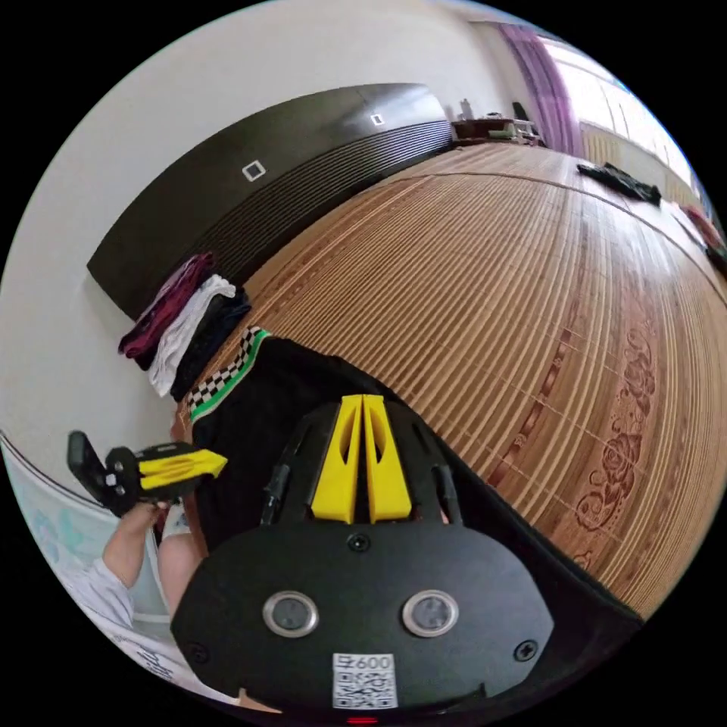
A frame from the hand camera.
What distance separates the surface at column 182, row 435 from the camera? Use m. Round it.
0.28m
